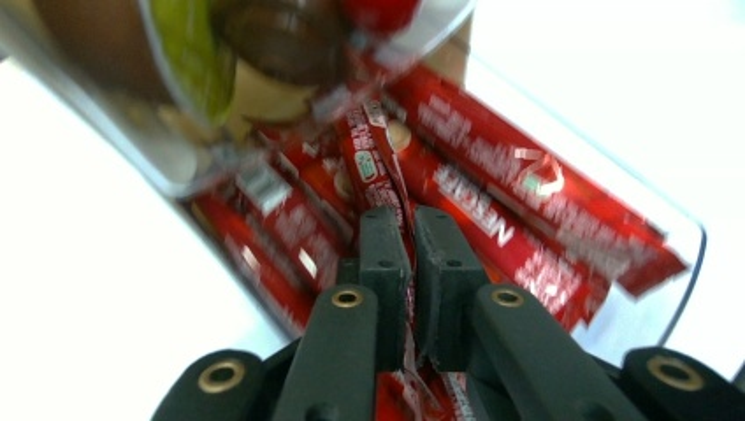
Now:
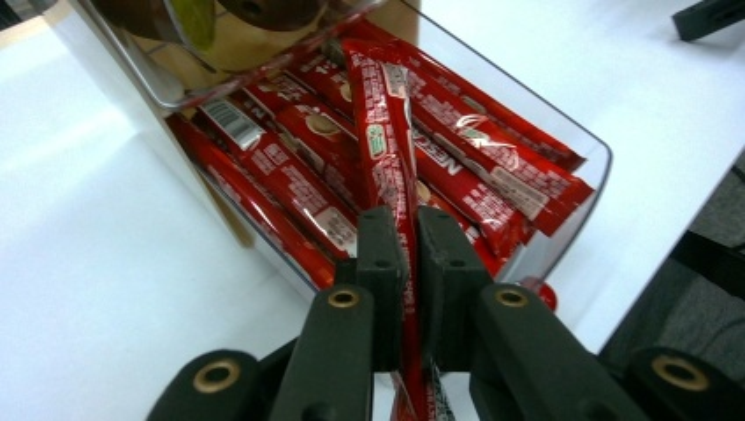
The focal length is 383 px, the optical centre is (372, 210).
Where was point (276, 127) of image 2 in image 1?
[302, 186]
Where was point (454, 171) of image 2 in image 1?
[505, 237]
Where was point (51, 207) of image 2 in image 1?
[77, 240]
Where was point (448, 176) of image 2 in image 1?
[498, 246]
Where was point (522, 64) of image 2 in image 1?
[580, 83]
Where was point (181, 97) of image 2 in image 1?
[190, 177]
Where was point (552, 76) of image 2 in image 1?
[615, 98]
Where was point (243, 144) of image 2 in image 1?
[264, 207]
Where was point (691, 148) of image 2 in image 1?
out of view
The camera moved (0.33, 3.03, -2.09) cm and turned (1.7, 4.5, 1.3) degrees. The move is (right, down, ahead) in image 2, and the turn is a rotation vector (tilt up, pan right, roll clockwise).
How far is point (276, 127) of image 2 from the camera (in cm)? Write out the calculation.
In image 1: (302, 186)
Lens distortion: small
With the camera's turn undone = (302, 186) rotated by (-1.7, -4.5, -1.3) degrees = (270, 199)
Parallax in y = 199 - 127 = 72 px
Pixels from centre = 199 - 210 = -11 px
Depth = (focal length * move down - pixels from centre * move ahead) / parallax = (383 * 3.03 - (-11) * (-2.09)) / 72 = (1160.49 - 22.99) / 72 = 1137.5 / 72 = 15.8 cm
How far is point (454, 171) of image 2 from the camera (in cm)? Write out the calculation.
In image 1: (505, 237)
Lens distortion: small
With the camera's turn undone = (505, 237) rotated by (-1.7, -4.5, -1.3) degrees = (473, 245)
Parallax in y = 245 - 171 = 74 px
Pixels from centre = 245 - 210 = 35 px
Depth = (focal length * move down - pixels from centre * move ahead) / parallax = (383 * 3.03 - 35 * (-2.09)) / 74 = (1160.49 - (-73.15)) / 74 = 1233.64 / 74 = 16.7 cm
